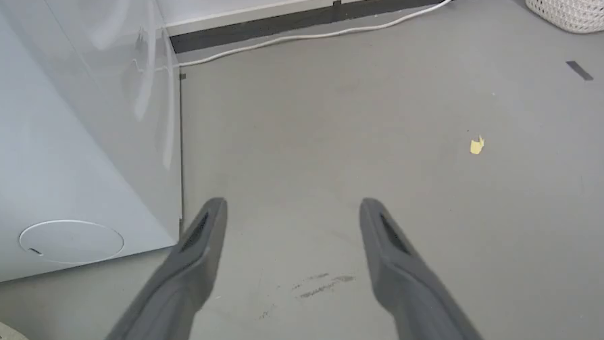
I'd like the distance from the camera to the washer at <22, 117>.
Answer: 9.5 inches
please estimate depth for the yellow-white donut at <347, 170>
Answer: can't see any yellow-white donut
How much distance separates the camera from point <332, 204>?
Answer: 20.2 inches
